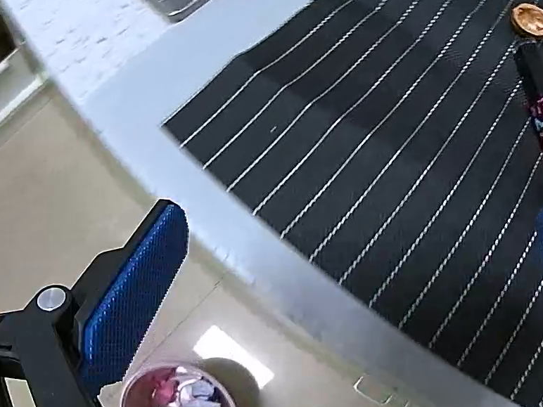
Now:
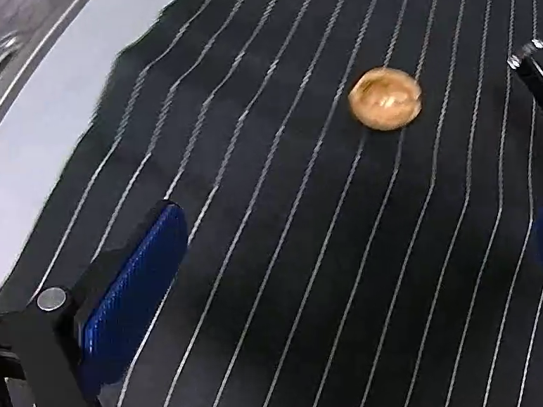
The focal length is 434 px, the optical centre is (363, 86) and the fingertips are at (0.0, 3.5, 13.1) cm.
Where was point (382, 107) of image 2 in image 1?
[530, 27]
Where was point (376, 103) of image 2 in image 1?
[527, 23]
